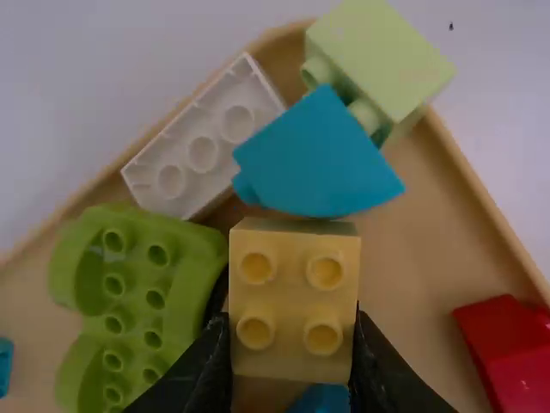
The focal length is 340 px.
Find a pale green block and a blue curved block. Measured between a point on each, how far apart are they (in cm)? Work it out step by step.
Pale green block: at (363, 51), depth ≈ 8.1 cm
Blue curved block: at (314, 165), depth ≈ 8.7 cm
Gap in the image plane ≈ 2.9 cm
Depth gap = 8.7 - 8.1 = 0.6 cm
Distance = √(gap in the image plane² + depth gap²) = √(2.9² + 0.6²) = 3.0 cm
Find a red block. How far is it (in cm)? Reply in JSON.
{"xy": [507, 333], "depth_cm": 9.4}
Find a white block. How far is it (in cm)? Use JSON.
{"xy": [186, 167], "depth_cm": 11.7}
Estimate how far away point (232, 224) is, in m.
0.129
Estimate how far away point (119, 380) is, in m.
0.125
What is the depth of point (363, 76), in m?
0.082
